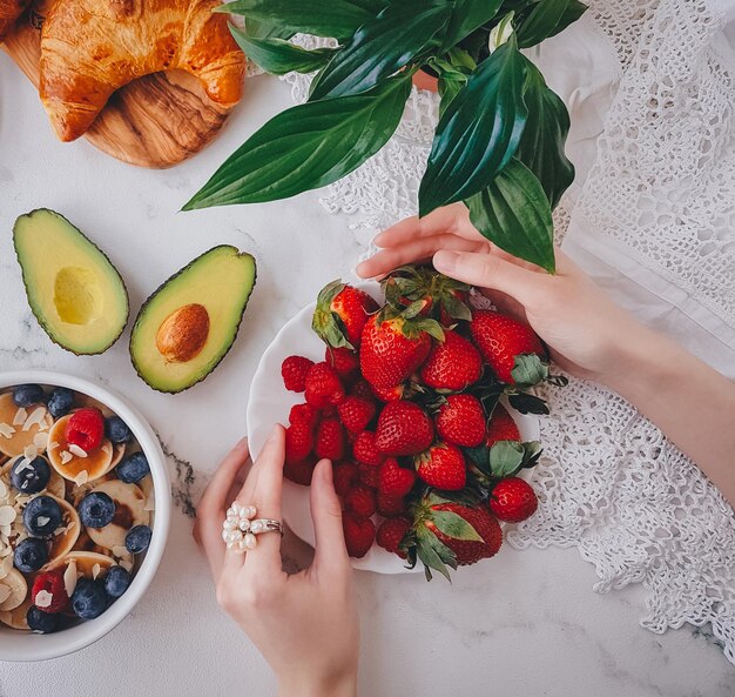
Give me the range from the camera to the mini pancake at (x=76, y=462).
Options: 43.8 centimetres | 17.9 centimetres | 68.6 centimetres | 28.0 centimetres
-> 68.6 centimetres
How wide is the raspberry at (x=323, y=387), for grasping purposes?
Options: 23.8 centimetres | 4.9 centimetres | 10.8 centimetres | 2.2 centimetres
-> 2.2 centimetres
How about the white plate, does it exceed 8 centimetres across?
Options: No | Yes
-> Yes
Grasp planning: width of the mini pancake at (x=76, y=462)?
Options: 4.2 centimetres | 2.4 centimetres
-> 4.2 centimetres
